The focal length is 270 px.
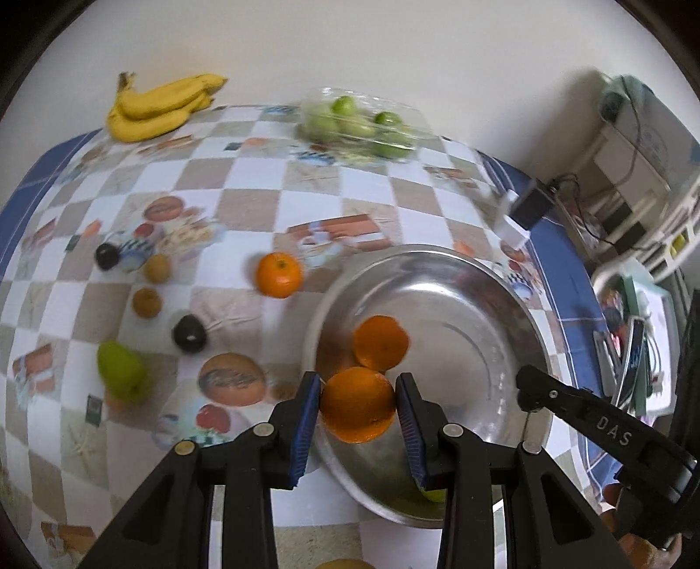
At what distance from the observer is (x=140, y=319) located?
0.567 feet

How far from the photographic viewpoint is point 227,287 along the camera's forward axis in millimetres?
206

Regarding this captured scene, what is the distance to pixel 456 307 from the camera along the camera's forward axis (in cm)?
25.1

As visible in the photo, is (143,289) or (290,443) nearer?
(290,443)

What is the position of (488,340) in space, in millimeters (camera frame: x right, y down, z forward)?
(135, 33, 245)

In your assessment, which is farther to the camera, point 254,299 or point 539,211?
point 539,211

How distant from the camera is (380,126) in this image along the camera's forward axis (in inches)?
11.30

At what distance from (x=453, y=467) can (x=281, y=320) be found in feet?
0.560

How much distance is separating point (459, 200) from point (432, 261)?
17.2 cm

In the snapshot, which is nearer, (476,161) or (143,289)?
(143,289)

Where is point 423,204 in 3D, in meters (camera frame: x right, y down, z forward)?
(0.087, -0.132, 0.315)

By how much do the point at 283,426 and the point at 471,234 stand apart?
0.321m

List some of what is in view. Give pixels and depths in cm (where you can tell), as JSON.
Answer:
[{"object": "dark plum", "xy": [107, 256]}, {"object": "green mango", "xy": [120, 372]}, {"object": "steel bowl", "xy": [499, 307], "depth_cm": 24.8}, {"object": "dark fruit", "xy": [189, 334], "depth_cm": 16.3}]

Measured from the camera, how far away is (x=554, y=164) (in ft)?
1.535

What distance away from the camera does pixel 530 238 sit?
1.184 ft

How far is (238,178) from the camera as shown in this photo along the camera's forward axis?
26.1 cm

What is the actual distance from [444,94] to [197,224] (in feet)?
1.546

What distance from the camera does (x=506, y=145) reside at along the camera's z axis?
0.444 meters
